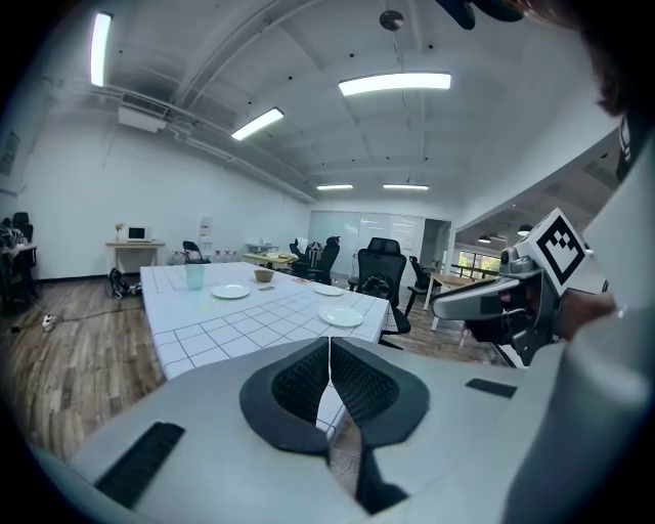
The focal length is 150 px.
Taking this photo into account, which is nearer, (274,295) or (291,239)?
(274,295)

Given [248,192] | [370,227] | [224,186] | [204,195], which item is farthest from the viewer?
[370,227]

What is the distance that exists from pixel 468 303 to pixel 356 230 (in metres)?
5.62

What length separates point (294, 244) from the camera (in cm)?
350.0

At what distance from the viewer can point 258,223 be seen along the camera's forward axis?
14.484ft

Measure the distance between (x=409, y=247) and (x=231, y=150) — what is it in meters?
5.88

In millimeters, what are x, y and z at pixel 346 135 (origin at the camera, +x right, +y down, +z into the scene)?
(440, -3144, 3224)

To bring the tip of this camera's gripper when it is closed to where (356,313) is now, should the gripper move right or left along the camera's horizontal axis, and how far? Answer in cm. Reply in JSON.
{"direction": "right", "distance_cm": 9.3}

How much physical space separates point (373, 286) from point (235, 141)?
4600mm

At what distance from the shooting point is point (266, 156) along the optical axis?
12.949ft

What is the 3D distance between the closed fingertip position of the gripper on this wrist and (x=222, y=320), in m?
0.41

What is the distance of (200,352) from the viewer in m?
0.23

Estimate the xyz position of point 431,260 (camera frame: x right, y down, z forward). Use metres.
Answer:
(3.547, -0.035, 4.793)

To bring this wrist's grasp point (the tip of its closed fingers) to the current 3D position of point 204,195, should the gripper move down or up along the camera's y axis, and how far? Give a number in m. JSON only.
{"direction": "up", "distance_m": 1.587}

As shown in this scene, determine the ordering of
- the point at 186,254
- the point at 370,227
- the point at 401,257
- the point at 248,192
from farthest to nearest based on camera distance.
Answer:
the point at 370,227 > the point at 248,192 > the point at 186,254 > the point at 401,257

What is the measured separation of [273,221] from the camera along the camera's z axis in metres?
4.96

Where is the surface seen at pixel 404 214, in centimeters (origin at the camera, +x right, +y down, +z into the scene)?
(258.5, -160.6, 484.7)

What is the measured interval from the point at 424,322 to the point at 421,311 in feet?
1.93

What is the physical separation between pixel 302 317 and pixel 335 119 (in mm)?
4012

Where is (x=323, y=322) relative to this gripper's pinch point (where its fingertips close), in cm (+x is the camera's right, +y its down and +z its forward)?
(-2.3, 13.8, 35.2)

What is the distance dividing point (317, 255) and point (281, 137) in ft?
12.71

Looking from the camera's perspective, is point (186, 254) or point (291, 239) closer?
point (186, 254)

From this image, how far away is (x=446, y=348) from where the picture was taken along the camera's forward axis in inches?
58.37

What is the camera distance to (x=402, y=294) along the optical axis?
13.033 feet

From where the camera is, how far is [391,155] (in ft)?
12.18

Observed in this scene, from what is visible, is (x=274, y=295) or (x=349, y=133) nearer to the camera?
(x=274, y=295)

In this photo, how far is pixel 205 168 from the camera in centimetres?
272.8
